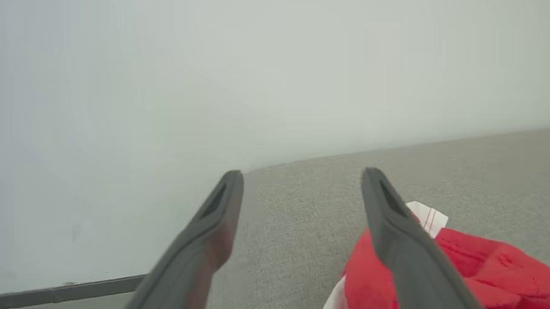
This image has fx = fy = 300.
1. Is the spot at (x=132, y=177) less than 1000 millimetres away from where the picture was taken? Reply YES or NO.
YES
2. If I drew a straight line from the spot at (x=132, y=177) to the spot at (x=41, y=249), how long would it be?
~288 millimetres
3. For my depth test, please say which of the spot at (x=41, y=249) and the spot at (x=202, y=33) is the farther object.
the spot at (x=41, y=249)
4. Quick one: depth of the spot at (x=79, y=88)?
~409 millimetres
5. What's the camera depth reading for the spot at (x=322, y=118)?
~456 millimetres
